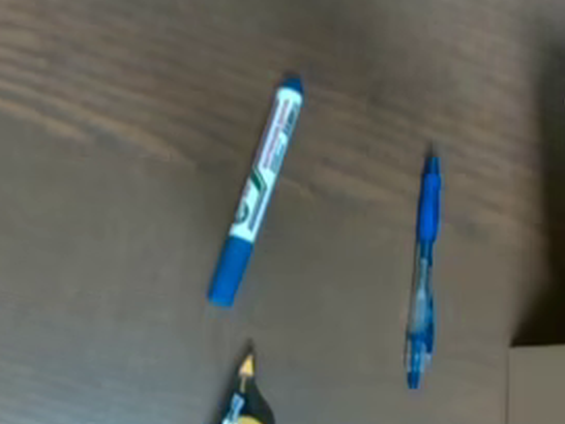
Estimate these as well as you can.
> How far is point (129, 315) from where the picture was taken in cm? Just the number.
37.2
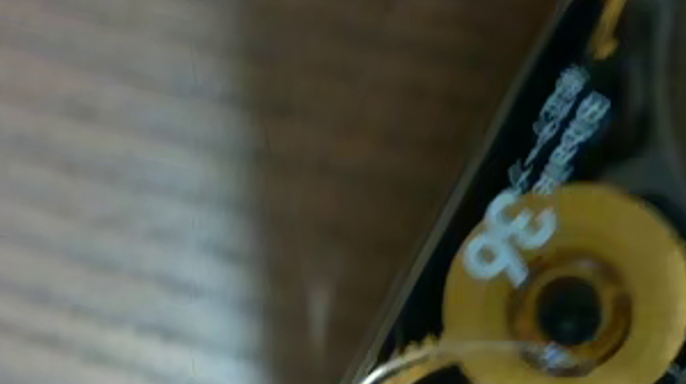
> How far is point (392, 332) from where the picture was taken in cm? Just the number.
8.9
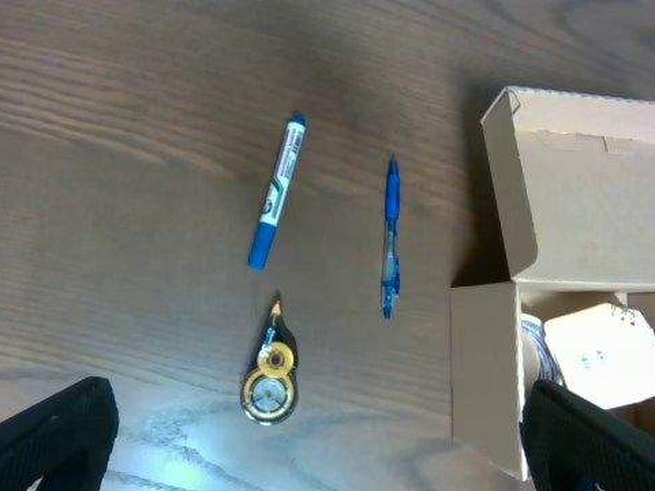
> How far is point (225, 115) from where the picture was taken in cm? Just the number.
39.0
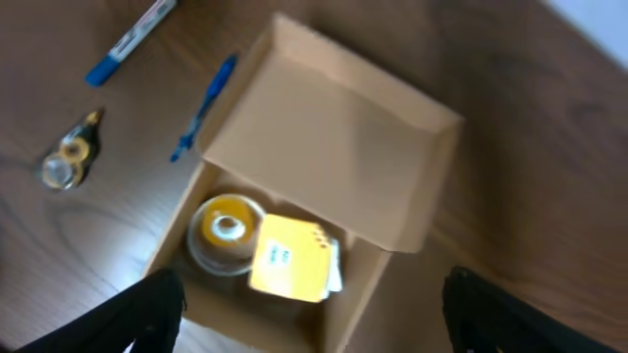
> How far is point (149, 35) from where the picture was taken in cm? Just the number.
36.3
